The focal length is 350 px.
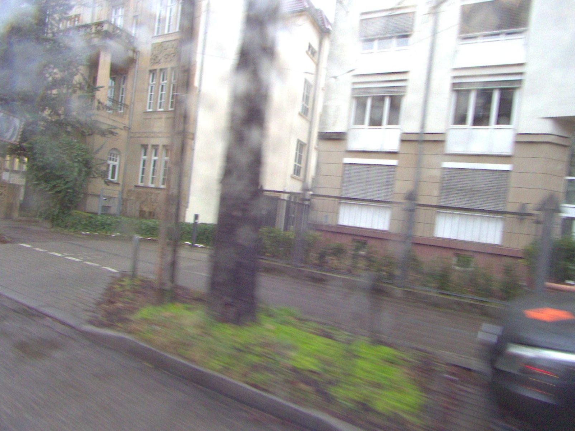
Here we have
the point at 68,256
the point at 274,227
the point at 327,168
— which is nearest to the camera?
the point at 68,256

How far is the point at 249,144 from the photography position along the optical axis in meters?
4.34

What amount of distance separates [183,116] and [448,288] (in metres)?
5.91

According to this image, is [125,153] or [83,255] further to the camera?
[125,153]

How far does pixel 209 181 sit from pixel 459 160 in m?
13.1

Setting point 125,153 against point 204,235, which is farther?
point 125,153

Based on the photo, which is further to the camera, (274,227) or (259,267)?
(274,227)

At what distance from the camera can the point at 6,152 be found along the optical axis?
16.0 m

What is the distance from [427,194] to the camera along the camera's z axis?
1276cm

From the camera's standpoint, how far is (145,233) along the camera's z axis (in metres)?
14.7

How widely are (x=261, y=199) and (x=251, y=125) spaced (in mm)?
867

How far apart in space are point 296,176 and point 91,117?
11.9 m

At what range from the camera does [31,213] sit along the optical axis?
49.5ft

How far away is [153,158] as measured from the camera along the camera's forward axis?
1987 centimetres

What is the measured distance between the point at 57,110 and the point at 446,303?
19446mm

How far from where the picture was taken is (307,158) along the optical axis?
24593mm

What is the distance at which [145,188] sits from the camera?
64.7 feet

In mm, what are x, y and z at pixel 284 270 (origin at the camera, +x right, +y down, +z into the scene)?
(-69, 1309, 8616)

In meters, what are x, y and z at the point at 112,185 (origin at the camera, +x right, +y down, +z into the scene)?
(-9.63, -1.56, 20.00)

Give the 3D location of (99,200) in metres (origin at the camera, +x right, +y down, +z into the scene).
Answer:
(-10.00, -0.74, 19.31)

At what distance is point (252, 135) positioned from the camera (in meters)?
4.37

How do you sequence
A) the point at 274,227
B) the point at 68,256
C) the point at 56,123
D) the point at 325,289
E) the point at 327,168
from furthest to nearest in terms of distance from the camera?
the point at 56,123 → the point at 327,168 → the point at 274,227 → the point at 68,256 → the point at 325,289

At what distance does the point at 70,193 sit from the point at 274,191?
8.36 m
